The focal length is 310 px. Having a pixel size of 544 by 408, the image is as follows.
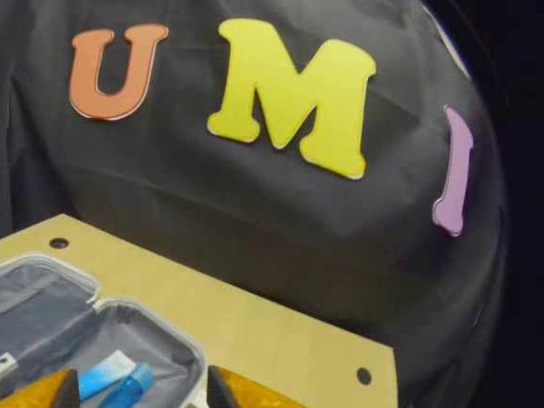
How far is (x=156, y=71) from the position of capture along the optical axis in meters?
0.644

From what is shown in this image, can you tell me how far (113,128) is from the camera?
65.8cm

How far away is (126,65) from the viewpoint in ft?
2.053

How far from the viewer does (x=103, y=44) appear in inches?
23.33

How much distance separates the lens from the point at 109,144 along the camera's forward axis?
666mm
